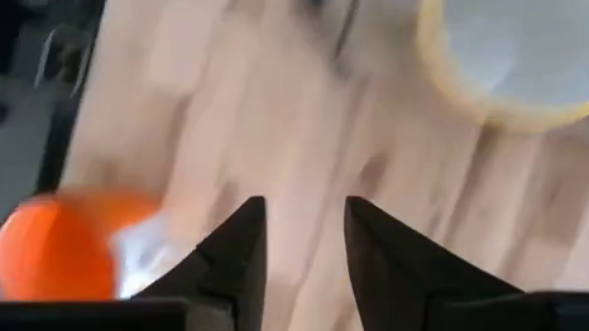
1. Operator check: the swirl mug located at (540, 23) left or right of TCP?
right
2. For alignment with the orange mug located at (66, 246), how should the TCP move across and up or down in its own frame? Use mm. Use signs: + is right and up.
[-141, -97]
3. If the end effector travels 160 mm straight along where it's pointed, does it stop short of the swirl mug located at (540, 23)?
no
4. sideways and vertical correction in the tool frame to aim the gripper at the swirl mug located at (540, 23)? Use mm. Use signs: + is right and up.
[95, 45]
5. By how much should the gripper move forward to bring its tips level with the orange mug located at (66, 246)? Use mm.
126
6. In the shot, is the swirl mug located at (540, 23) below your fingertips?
no
